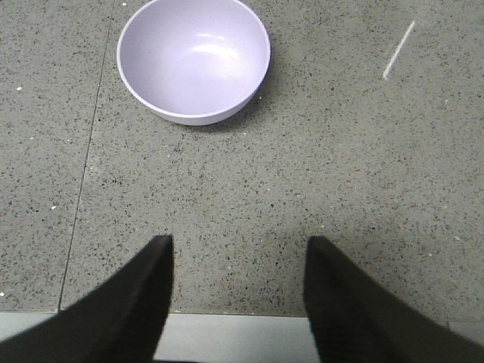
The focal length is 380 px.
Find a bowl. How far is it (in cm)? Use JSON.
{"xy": [193, 57], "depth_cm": 37.7}
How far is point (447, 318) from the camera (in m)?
0.310
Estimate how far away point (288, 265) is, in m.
0.322
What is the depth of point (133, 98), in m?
0.374
